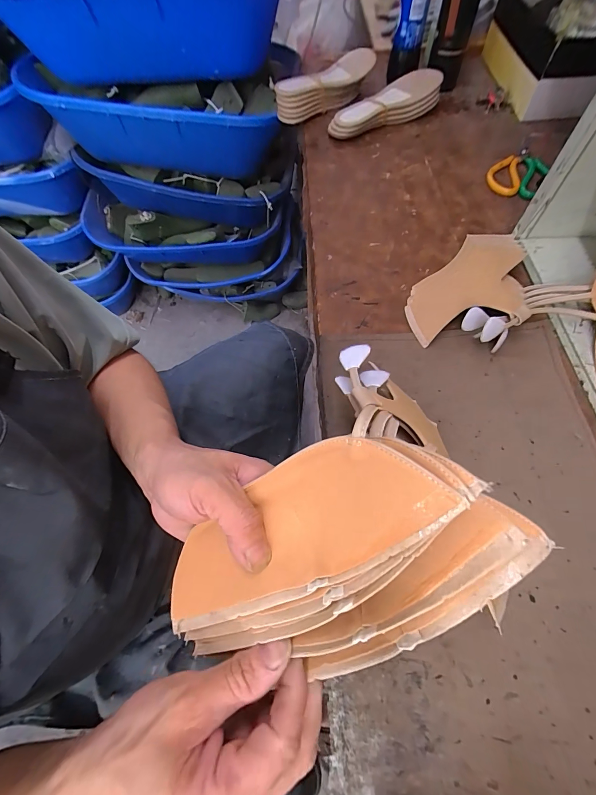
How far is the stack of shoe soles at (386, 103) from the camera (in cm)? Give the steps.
Opposite edges: (329, 136), (442, 74)
Physical span ≈ 25.4 cm
Apparent span = √((442 − 329)² + (136 − 74)²) = 129 px
Focal length ≈ 330 px
Distance = focal length × physical span ÷ apparent span = 330 × 25.4 ÷ 129 = 65.0 cm
